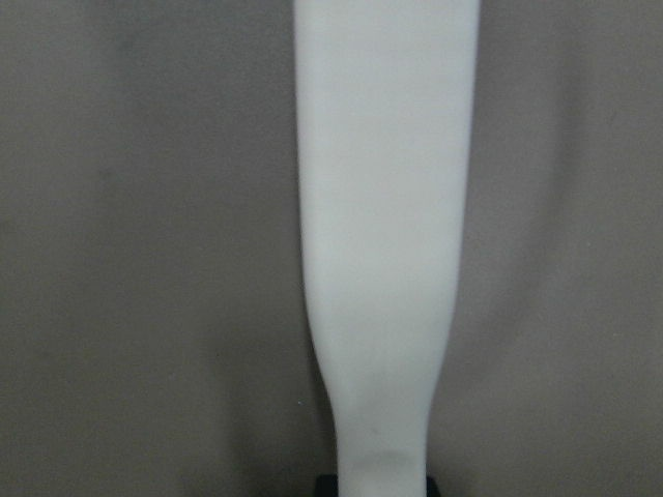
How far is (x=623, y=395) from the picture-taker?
0.764 feet

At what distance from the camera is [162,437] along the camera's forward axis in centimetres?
22.4

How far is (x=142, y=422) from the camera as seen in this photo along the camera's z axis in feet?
0.725

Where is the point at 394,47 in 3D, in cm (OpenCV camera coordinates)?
(1.9, -6.2, 14.9)

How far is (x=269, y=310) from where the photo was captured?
206 mm

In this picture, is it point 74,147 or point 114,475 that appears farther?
point 114,475

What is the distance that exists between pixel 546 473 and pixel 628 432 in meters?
0.046

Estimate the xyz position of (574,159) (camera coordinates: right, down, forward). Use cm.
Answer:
(9.8, -3.5, 19.3)

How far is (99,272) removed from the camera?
19.6cm

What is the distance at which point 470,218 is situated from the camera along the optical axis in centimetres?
19.9

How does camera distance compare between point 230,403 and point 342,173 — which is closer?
point 342,173

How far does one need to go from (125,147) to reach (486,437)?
0.688ft

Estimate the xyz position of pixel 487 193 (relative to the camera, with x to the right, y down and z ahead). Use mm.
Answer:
(63, -22, 196)

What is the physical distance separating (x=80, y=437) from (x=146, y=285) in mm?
85

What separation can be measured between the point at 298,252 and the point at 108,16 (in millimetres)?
109

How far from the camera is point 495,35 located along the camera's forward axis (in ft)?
0.578

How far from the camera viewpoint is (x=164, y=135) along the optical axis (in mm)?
180

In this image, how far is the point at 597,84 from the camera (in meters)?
0.184

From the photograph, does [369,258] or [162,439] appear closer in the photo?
[369,258]

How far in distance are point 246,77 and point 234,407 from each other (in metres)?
0.144

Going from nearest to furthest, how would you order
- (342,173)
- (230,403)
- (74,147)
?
(342,173)
(74,147)
(230,403)

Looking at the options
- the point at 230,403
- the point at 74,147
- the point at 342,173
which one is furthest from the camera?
the point at 230,403
